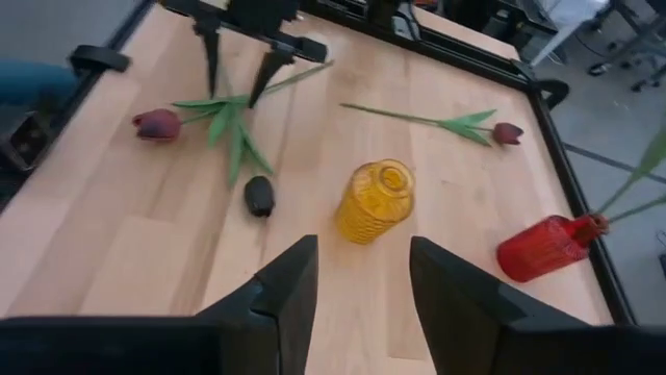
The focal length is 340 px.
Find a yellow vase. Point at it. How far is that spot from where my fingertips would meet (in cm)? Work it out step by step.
Where the fingertips would meet: pixel (367, 246), depth ≈ 10.9 cm
Yellow vase: pixel (378, 199), depth ≈ 33.2 cm
Forward = object depth − fingertip depth = 33.2 − 10.9 = 22.3 cm
Right of the fingertips ≈ 3.2 cm
Down from the fingertips ≈ -0.8 cm
Total distance = √(forward² + right² + down²) = √(22.3² + 3.2² + (-0.8)²) = 22.5 cm
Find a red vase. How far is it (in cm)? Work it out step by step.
Pixel: (548, 246)
Edges: (544, 220), (562, 266)
Span in pixels = √((562 − 544)² + (266 − 220)²) = 49 px
Real span ≈ 5.6 cm
Distance = focal length × real span ÷ span in pixels = 340 × 5.6 ÷ 49 = 38.9 cm
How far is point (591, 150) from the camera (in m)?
2.38
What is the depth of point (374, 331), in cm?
35.0
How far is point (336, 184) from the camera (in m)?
0.43
